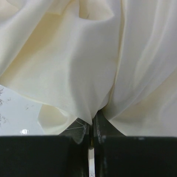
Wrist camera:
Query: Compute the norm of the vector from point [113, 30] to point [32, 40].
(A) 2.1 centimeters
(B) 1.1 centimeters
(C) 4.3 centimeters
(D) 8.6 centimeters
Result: D
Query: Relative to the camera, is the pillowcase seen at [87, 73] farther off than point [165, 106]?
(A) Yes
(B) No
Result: B
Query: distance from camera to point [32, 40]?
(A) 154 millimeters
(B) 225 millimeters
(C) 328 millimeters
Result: A
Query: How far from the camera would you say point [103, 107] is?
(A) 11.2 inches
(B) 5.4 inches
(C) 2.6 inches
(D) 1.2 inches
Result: B
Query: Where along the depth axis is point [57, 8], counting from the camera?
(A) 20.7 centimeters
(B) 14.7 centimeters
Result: B
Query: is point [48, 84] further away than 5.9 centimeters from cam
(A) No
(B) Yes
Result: B
